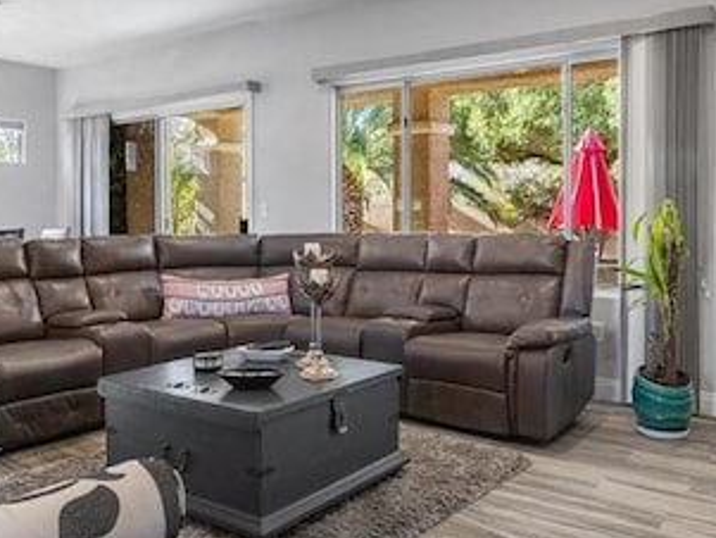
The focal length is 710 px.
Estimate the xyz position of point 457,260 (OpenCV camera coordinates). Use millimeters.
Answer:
(640, -64, 4631)

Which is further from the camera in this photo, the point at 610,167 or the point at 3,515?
the point at 610,167

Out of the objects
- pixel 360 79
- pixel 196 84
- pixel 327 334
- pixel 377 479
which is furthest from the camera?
pixel 196 84

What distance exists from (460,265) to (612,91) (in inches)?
57.1

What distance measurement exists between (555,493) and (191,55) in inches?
203

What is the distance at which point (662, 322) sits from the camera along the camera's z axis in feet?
13.3

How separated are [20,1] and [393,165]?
3.12m

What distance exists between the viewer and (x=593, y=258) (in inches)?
163

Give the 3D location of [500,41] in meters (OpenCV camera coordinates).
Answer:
(0.94, -1.52, 4.70)

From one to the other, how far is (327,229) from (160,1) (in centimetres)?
221

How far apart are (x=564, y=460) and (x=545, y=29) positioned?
2711mm

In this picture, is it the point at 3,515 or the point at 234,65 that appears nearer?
the point at 3,515

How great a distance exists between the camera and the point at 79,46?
674 cm

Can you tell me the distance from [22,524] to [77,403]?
2752 mm

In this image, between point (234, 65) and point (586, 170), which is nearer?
point (586, 170)

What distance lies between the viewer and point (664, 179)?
4.19 m

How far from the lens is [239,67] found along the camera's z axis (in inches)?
243

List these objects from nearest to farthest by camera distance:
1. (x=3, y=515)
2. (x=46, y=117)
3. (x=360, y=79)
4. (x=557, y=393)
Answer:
(x=3, y=515)
(x=557, y=393)
(x=360, y=79)
(x=46, y=117)

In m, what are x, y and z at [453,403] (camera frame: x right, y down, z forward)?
(0.50, 0.70, 3.82)

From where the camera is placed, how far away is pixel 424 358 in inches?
154

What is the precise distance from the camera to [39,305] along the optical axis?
424 cm

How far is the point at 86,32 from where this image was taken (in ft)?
20.3

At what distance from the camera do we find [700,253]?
4155 millimetres
